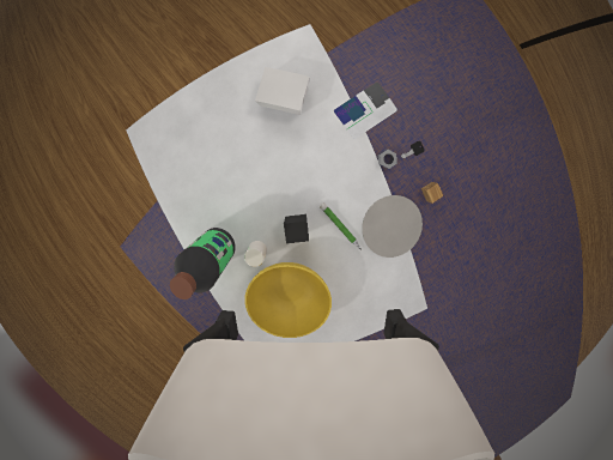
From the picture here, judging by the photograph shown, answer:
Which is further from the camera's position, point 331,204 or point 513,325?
point 513,325

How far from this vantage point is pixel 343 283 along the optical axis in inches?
17.23

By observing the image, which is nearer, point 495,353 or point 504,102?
point 504,102

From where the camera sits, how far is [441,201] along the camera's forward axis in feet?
1.311

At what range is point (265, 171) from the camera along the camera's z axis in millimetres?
384

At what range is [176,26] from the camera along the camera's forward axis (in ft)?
3.347

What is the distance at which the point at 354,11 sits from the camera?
1026mm

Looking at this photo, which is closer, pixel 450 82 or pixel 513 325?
pixel 450 82

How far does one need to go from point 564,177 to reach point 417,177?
1.356ft

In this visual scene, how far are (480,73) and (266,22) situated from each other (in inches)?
46.50

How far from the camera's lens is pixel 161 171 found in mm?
379

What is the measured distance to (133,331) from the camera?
1.566m

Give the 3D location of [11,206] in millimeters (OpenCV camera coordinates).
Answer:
(-2658, -210, 1264)

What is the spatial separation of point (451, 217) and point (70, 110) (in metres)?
2.099

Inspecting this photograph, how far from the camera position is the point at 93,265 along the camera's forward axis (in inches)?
55.66

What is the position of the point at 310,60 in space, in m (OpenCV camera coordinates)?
(0.006, -0.253, 0.336)

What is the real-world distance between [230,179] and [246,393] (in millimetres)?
355

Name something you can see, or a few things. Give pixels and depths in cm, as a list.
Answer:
- pen (339,224): 39.8 cm
- cylinder (255,253): 38.1 cm
- bottle (201,262): 30.3 cm
- bowl (287,300): 44.1 cm
- nut (392,158): 37.4 cm
- cube (432,192): 37.1 cm
